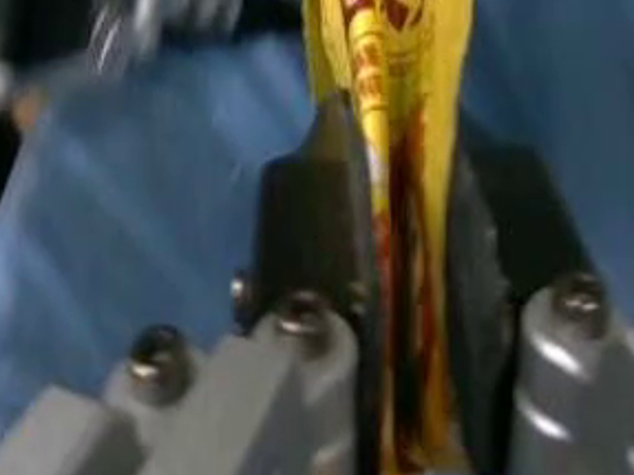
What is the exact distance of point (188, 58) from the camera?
0.23 m

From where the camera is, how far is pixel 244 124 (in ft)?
0.80

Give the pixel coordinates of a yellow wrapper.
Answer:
(400, 40)

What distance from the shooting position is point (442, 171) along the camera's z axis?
118 mm

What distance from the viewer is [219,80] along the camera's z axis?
0.785ft
